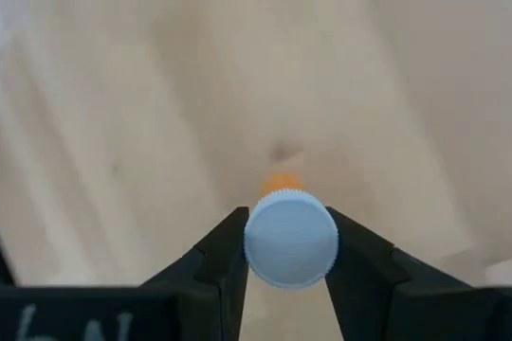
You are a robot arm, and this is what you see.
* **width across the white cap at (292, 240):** 2.4 cm
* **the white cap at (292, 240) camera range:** 8.0 cm
